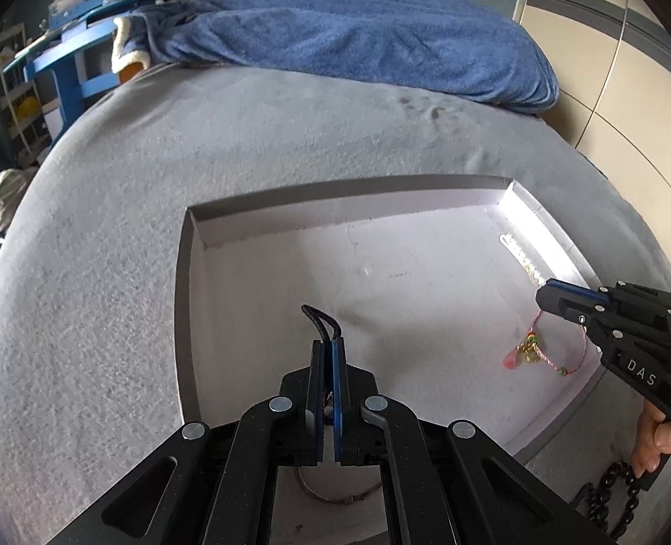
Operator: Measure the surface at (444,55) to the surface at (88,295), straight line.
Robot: 94.4 cm
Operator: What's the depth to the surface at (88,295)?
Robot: 13.8 cm
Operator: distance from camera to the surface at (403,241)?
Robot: 20.3 cm
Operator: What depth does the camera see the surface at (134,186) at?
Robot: 21.3 cm
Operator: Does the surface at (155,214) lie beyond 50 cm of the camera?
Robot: Nope
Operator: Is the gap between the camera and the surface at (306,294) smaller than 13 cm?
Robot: Nope
